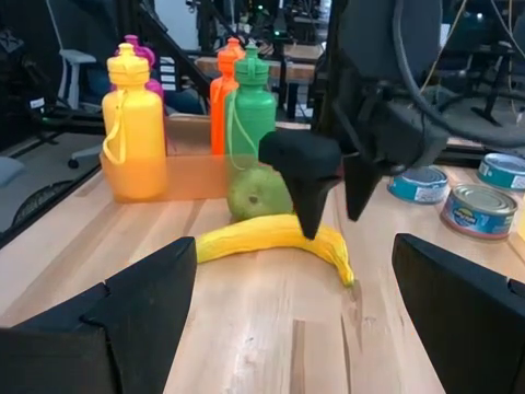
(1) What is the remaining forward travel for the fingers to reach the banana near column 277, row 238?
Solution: Around 10 inches to go.
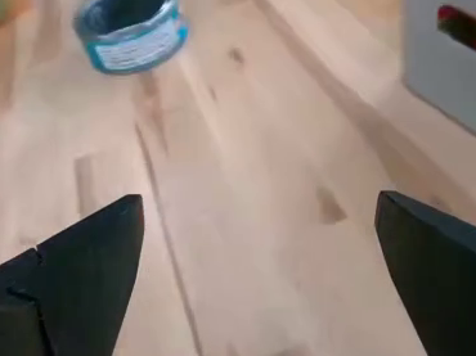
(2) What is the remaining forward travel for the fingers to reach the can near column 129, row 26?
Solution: Around 9 inches to go.
